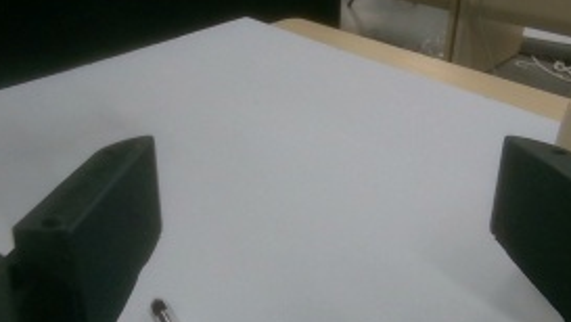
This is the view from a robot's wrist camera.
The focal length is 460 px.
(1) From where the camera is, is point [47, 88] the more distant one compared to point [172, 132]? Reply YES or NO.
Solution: YES
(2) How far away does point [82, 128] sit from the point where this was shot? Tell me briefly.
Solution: It's about 43.0 cm away.
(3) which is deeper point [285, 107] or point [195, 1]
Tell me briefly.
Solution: Point [195, 1], it's more distant.
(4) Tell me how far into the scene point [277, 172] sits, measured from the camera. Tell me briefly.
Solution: 36.2 cm, roughly.
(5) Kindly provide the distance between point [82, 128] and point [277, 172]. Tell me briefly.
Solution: Close to 20.3 cm.
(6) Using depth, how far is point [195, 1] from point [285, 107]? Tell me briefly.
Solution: It's about 71.5 cm.
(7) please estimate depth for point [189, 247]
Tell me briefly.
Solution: Somewhere near 30.0 cm.
